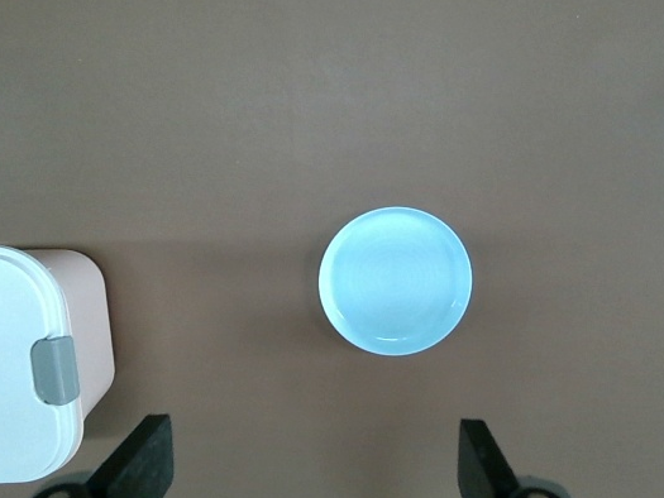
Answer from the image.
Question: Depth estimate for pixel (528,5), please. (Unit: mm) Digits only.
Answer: 552

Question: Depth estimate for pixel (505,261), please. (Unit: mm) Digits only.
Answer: 600

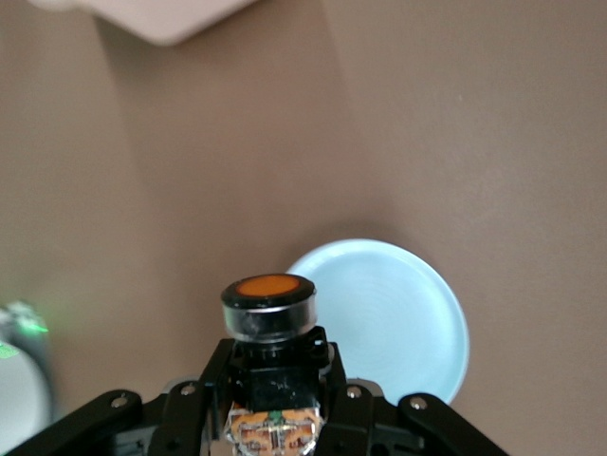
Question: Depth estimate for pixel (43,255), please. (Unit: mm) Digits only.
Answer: 477

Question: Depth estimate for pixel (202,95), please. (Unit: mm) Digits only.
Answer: 406

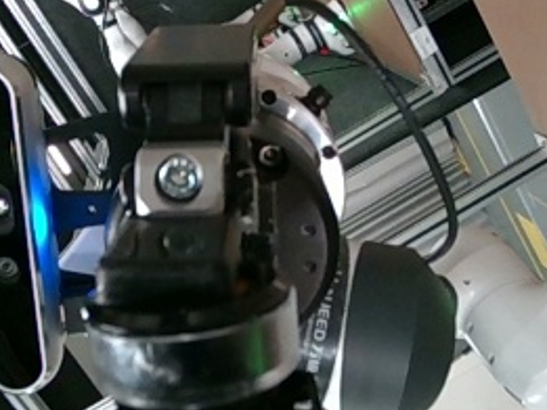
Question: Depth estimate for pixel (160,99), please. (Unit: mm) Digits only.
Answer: 308

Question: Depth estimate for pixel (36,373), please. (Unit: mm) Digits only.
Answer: 345

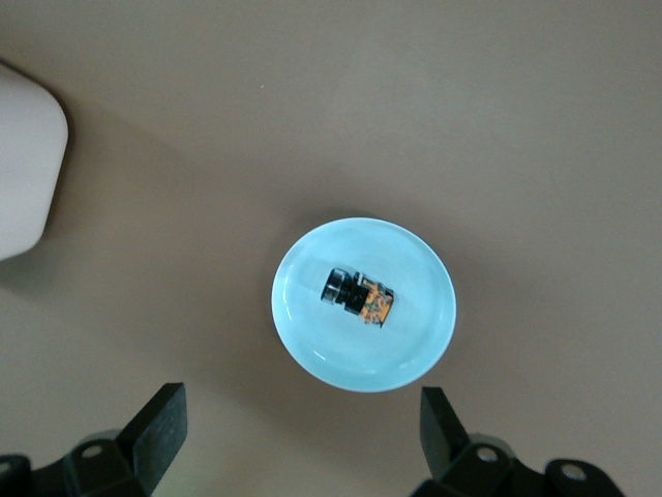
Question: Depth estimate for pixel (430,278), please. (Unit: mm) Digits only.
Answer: 396

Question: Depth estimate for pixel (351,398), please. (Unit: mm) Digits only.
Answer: 449

